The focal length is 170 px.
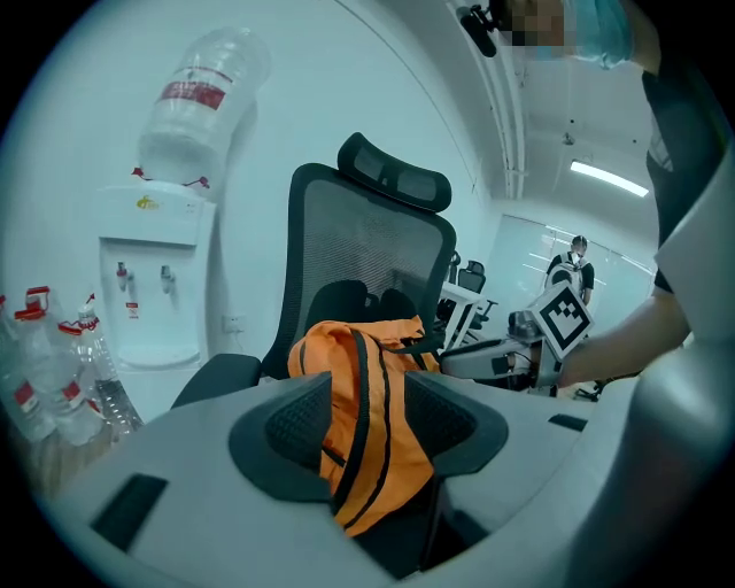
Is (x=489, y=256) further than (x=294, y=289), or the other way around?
(x=489, y=256)

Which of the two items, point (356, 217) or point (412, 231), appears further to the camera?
point (412, 231)

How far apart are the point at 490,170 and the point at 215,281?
3.907 m

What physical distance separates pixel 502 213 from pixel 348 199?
12.318ft

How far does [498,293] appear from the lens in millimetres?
2857

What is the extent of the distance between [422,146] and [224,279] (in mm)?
1524

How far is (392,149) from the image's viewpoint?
910mm

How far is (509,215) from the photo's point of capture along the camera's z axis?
8.746ft

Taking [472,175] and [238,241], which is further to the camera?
[472,175]

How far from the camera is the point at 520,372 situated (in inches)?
6.21

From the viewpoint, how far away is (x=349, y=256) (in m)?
0.438

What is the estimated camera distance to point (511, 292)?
2714 mm

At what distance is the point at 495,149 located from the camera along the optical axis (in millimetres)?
2222

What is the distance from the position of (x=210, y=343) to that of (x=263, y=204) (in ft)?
2.089

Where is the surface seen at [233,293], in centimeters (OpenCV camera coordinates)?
(-55.8, 1.3, 61.6)

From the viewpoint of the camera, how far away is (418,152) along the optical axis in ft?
3.524

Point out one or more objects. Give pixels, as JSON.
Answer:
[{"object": "bag", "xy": [368, 392]}]

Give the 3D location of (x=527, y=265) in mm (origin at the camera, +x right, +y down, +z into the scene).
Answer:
(2934, -453, 2530)
